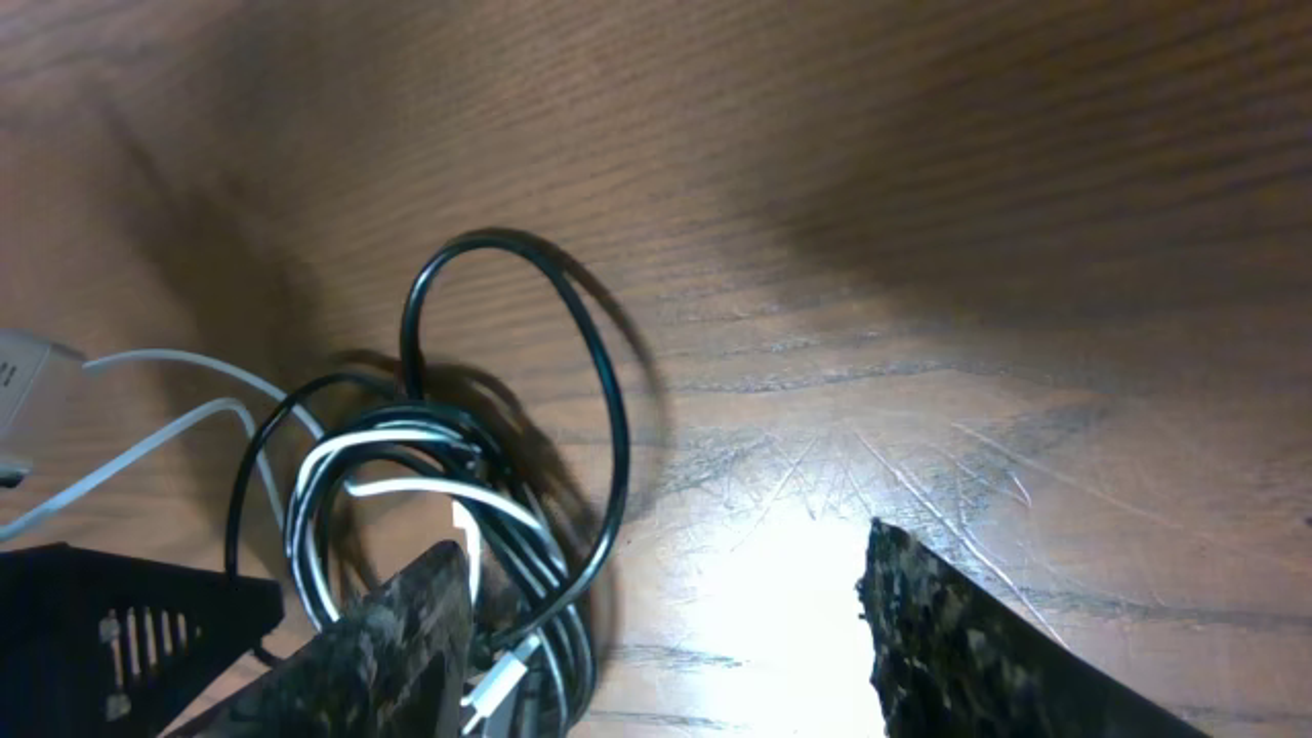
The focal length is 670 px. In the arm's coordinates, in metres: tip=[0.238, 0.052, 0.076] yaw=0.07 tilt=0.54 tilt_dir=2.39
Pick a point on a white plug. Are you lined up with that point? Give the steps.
White plug: at (37, 365)
Spot straight below the gripper: (775, 485)
Gap right in the image ≈ -0.192 m
Gap up in the image ≈ 0.031 m
Image right, in the arm's axes = (cos(yaw), sin(yaw)) = (cos(0.07), sin(0.07)) = (0.998, 0.070)
Image up, in the arm's axes = (-sin(yaw), cos(yaw)) = (-0.070, 0.998)
Move = gap right · image right + gap up · image up = -0.192 · (0.998, 0.070) + 0.031 · (-0.070, 0.998) = (-0.194, 0.017) m
Goal = tip + move = (0.238, 0.052) + (-0.194, 0.017) = (0.044, 0.069) m
Length of the move = √((-0.194)² + 0.017²) = 0.195 m
Lined up (within 0.02 m)? 0.195 ≥ 0.02, so no
